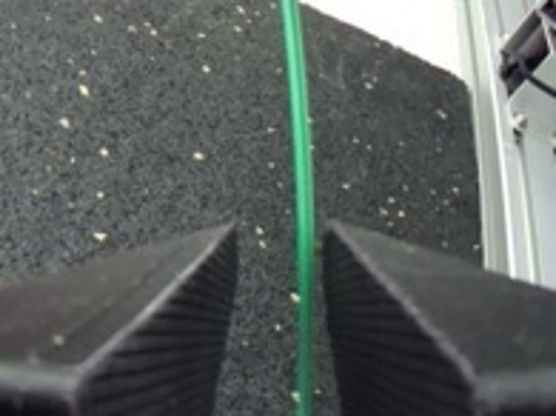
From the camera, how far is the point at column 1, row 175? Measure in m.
around 0.294 m
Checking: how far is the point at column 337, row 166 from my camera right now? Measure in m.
around 0.392 m
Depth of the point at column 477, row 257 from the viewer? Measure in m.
around 0.398 m
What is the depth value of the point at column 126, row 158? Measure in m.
around 0.330 m
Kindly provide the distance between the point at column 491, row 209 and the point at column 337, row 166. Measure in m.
around 0.112 m
